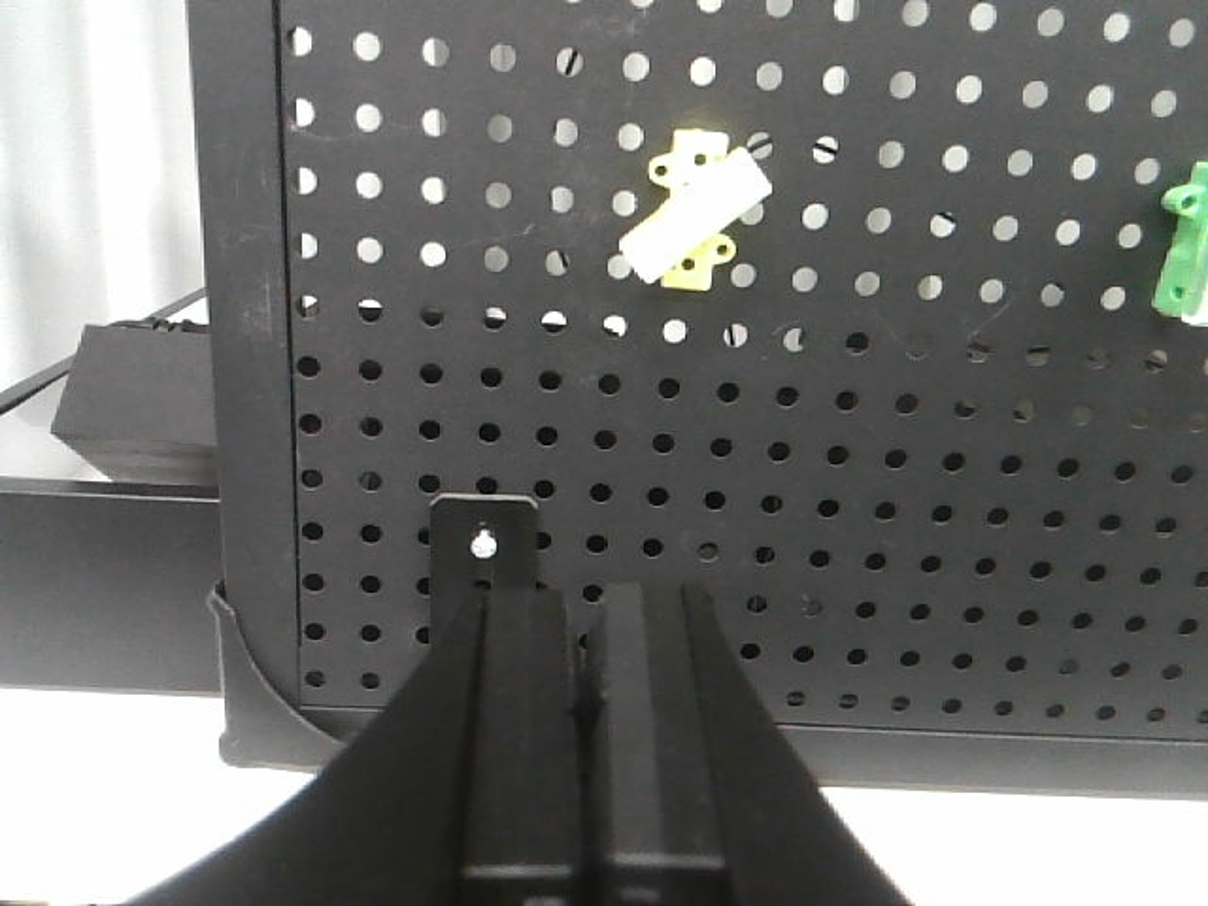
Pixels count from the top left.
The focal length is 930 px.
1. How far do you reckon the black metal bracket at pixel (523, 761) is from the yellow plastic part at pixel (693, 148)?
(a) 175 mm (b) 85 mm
(a) 175 mm
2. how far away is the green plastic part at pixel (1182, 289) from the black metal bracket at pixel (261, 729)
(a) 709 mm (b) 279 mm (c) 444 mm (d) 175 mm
(b) 279 mm
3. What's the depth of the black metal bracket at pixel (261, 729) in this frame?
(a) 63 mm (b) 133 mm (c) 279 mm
(c) 279 mm
